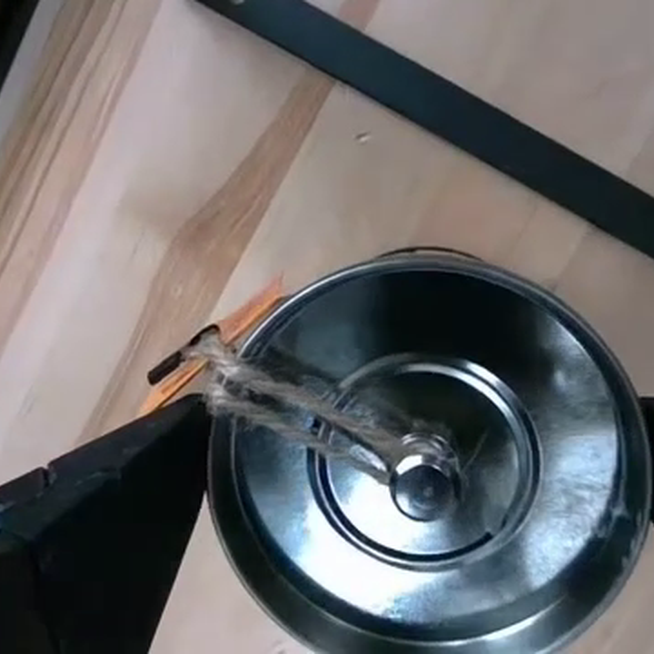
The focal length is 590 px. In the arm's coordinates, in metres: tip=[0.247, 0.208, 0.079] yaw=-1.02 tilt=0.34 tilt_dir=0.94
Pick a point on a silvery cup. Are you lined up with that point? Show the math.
Silvery cup: pixel (424, 476)
Spot straight below the gripper: (423, 436)
Offset right in the image ≈ 0.001 m
Offset up in the image ≈ -0.003 m
Image right, in the arm's axes = (cos(yaw), sin(yaw)) = (cos(-1.02), sin(-1.02)) = (0.523, -0.852)
Image up, in the arm's axes = (-sin(yaw), cos(yaw)) = (0.852, 0.523)
Move = offset right × image right + offset up × image up = 0.001 × (0.523, -0.852) + (-0.003) × (0.852, 0.523) = (-0.002, -0.002) m
New position = tip + move = (0.247, 0.208) + (-0.002, -0.002) = (0.245, 0.206) m
Length of the move = √((-0.002)² + (-0.002)²) = 0.003 m
Lined up (within 0.02 m)? 0.003 < 0.02, so yes
